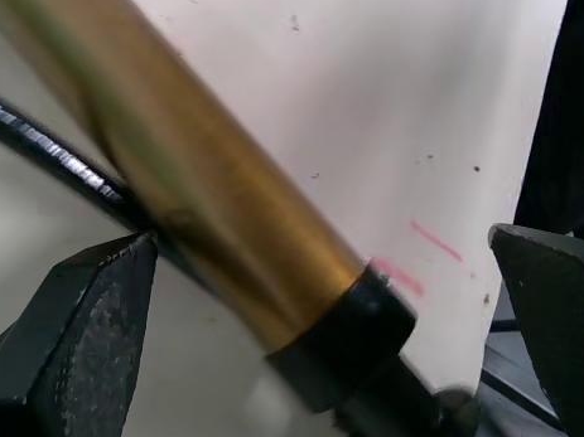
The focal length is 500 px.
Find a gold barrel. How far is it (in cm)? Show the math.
Pixel: (244, 224)
Opposite edges: (88, 131), (176, 55)
Size in the image = sqrt((176 - 88)^2 + (131 - 55)^2) = 116 px
True size ≈ 2.1 cm
Depth = focal length * true size / size in the image = 500 * 2.1 / 116 = 9.1 cm
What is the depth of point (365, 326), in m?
0.083
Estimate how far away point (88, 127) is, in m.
0.091
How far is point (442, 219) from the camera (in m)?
0.166
